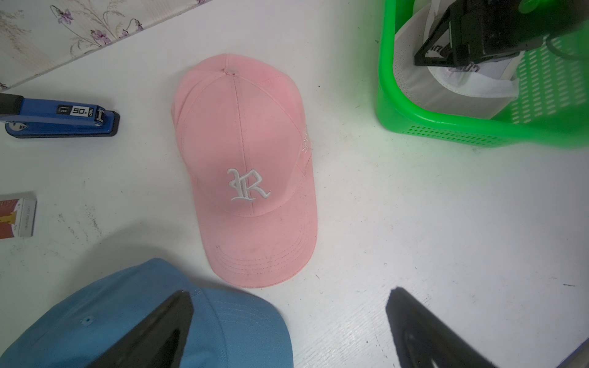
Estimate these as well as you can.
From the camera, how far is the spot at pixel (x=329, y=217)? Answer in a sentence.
From the lens, the spot at pixel (x=329, y=217) is about 11.5 inches away.
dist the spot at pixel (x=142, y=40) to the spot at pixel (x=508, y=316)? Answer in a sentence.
As the crow flies, the spot at pixel (x=142, y=40) to the spot at pixel (x=508, y=316) is 26.3 inches.
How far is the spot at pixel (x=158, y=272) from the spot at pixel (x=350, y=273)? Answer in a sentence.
A straight line from the spot at pixel (x=158, y=272) to the spot at pixel (x=350, y=273) would be 9.2 inches long.
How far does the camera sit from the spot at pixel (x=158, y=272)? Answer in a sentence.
The depth at the spot at pixel (x=158, y=272) is 9.1 inches.
